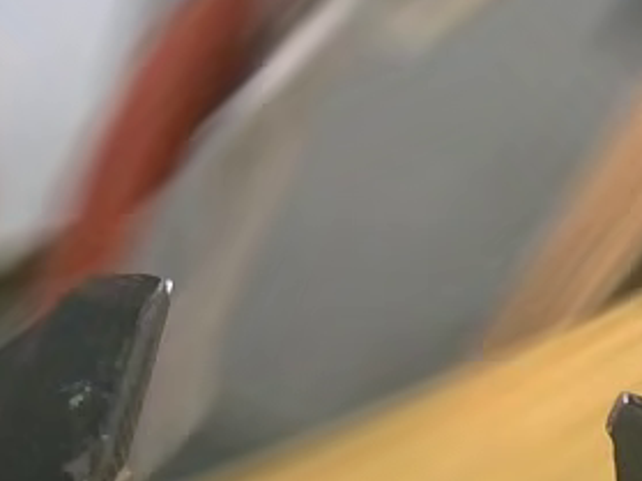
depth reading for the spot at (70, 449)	6.3cm
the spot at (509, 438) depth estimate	36.1cm
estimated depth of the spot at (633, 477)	9.4cm
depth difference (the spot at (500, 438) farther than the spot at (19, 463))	29.9cm
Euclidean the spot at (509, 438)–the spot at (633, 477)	27.6cm
